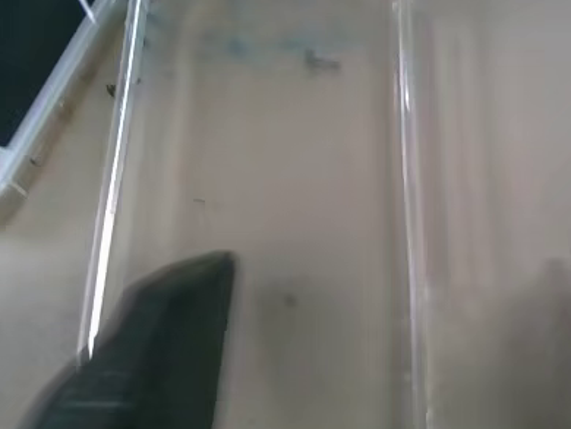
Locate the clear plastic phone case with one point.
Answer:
(261, 233)

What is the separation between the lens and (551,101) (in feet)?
0.379

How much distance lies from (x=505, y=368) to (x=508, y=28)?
0.074 m

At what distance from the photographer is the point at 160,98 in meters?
0.127

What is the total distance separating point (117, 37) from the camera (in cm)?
13.3

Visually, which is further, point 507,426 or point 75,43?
point 75,43

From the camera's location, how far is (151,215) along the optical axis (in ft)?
0.381

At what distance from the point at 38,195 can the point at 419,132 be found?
3.02 inches

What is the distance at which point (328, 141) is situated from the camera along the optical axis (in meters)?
0.119

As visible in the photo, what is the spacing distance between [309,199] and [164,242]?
2.9cm

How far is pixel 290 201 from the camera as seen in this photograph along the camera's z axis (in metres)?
0.114

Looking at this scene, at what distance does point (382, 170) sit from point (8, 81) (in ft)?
0.253

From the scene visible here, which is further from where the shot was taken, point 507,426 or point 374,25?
point 374,25

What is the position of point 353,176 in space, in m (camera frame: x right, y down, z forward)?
(0.014, -0.007, 0.115)

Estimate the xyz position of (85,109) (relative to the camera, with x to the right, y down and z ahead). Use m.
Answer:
(-0.041, -0.022, 0.127)

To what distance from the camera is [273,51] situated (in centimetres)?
12.9

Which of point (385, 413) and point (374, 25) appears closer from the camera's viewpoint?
point (385, 413)

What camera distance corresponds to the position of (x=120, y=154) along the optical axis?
12.2 cm
